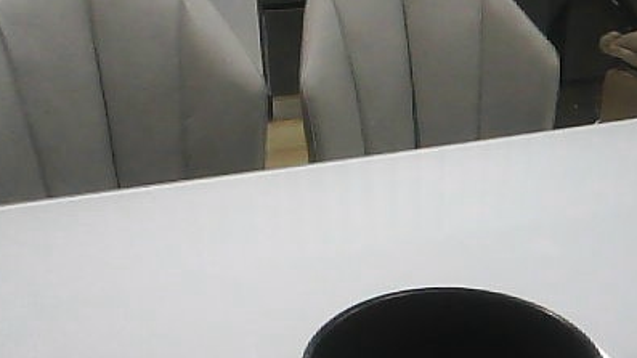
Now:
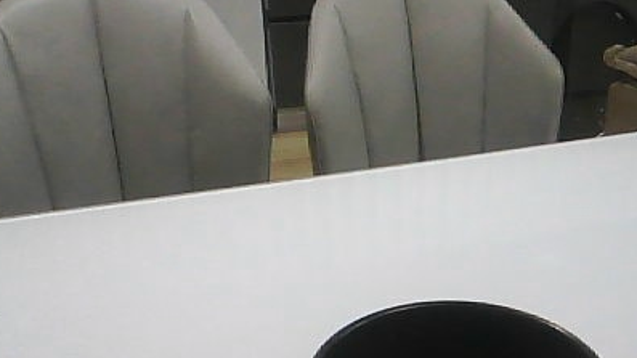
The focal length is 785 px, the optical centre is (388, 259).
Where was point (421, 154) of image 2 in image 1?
[416, 142]
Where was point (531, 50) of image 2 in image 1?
[527, 37]
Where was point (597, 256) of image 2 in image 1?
[593, 243]
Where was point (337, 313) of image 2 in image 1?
[332, 300]
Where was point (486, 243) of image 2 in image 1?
[482, 230]
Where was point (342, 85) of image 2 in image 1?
[337, 72]
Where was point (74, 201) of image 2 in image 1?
[69, 189]
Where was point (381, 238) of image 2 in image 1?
[376, 225]
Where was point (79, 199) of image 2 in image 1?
[73, 187]
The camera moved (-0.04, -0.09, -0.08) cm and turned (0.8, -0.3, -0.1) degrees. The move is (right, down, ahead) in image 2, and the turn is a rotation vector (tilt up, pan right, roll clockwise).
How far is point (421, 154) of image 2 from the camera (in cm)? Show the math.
Match in image 1: (416, 142)
Lens distortion: small
With the camera's turn undone = (416, 142) rotated by (-0.8, 0.3, 0.1) degrees = (420, 153)
Shift in x = 420 - 421 = -1 px, too small to triangulate
Depth by eye ~ 148.7 cm
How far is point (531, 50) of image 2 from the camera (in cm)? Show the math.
Match in image 1: (527, 37)
Lens distortion: small
With the camera's turn undone = (527, 37) rotated by (-0.8, 0.3, 0.1) degrees = (531, 49)
Shift in y = 49 - 50 = -1 px, too small to triangulate
Depth by eye ~ 140.7 cm
